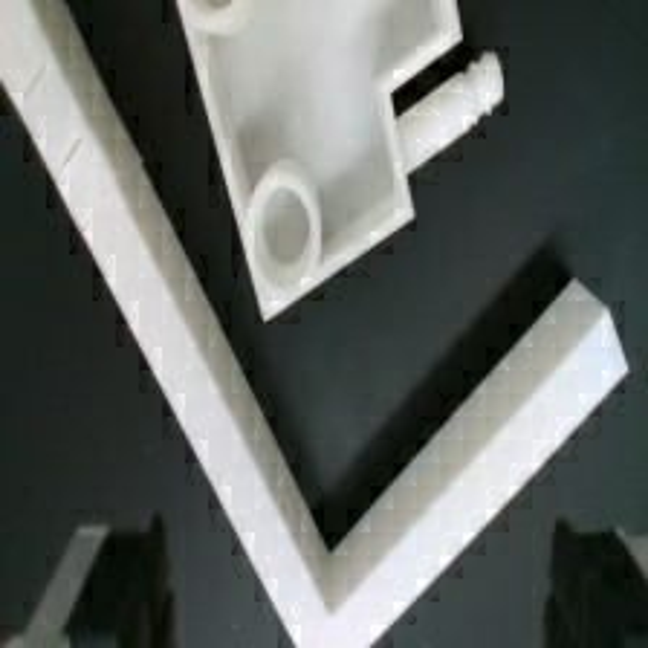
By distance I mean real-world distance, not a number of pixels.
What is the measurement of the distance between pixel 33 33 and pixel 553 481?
27.4 centimetres

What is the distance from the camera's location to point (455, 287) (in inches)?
9.07

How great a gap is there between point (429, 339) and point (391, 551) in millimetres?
63

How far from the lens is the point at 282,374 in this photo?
0.237 m

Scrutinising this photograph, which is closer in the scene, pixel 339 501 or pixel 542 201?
pixel 542 201

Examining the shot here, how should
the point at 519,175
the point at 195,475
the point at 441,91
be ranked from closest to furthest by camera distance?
1. the point at 441,91
2. the point at 519,175
3. the point at 195,475

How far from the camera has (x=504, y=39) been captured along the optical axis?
0.210m

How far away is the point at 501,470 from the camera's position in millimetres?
216

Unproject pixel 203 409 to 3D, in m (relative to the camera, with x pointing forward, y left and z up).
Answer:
(0.208, 0.057, -0.023)

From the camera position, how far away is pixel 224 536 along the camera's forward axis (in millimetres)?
254

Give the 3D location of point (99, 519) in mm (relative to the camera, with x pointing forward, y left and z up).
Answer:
(251, 125, -62)

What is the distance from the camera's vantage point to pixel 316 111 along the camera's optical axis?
21.4cm

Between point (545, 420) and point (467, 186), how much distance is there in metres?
0.071

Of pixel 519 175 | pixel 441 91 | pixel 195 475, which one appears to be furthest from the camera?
pixel 195 475

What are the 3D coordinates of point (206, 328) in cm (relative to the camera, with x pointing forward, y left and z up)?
(21.8, 5.8, -0.3)

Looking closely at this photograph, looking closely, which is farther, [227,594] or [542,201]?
[227,594]

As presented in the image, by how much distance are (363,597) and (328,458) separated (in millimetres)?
44

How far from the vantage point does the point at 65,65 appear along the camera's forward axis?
187mm

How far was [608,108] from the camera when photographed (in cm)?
21.6

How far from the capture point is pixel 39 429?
0.241 metres

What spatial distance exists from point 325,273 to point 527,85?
10.8cm

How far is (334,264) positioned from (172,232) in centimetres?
8.2
